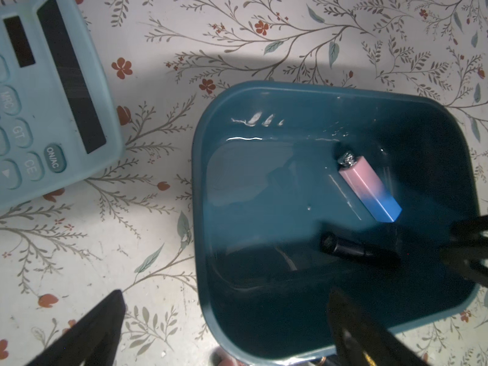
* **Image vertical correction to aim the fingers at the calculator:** up
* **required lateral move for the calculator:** left
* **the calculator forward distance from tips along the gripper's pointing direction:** 70 mm
